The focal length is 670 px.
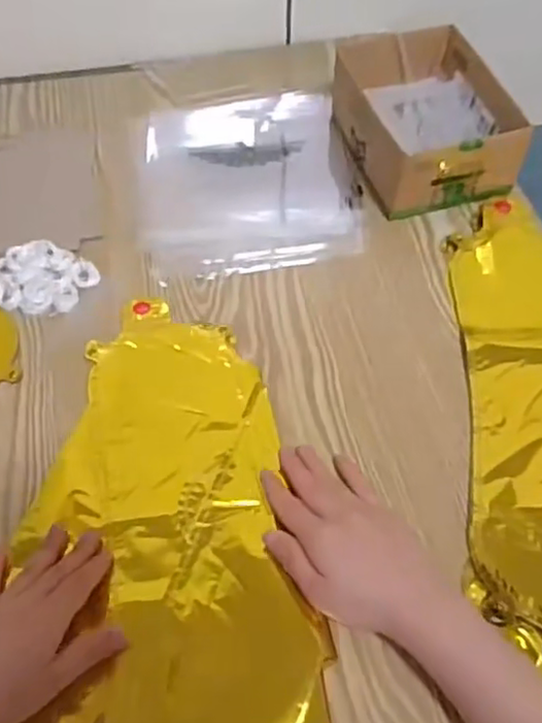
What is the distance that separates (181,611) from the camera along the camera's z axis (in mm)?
421

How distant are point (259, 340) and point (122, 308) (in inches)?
4.87

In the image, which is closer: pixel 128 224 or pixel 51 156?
pixel 128 224

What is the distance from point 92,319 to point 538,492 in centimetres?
37.6

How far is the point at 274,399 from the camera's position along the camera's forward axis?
52.7 centimetres

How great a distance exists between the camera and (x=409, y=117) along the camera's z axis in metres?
0.710

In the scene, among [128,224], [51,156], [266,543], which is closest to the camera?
[266,543]

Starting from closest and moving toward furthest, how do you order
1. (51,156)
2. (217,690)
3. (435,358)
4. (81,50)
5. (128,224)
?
1. (217,690)
2. (435,358)
3. (128,224)
4. (51,156)
5. (81,50)

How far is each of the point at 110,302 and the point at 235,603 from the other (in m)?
0.288

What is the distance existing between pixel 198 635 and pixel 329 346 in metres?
0.258

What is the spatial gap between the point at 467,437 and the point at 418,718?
20.2 centimetres

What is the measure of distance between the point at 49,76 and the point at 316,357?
506mm

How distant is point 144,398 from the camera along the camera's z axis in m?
0.530

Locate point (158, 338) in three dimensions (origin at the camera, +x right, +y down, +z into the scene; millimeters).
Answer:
(-96, -17, 565)

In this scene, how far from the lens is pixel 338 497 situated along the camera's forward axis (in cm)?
44.7

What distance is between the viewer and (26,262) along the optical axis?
59.3 cm

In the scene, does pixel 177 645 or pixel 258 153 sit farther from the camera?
pixel 258 153

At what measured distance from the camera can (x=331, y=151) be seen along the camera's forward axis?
717mm

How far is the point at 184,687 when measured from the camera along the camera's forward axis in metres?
0.398

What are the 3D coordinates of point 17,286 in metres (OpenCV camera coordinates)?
(-0.222, -0.064, 0.584)

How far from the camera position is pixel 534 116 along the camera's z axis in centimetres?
103.4

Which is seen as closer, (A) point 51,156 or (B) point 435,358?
(B) point 435,358

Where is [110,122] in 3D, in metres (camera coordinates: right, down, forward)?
(-0.173, -0.252, 0.742)
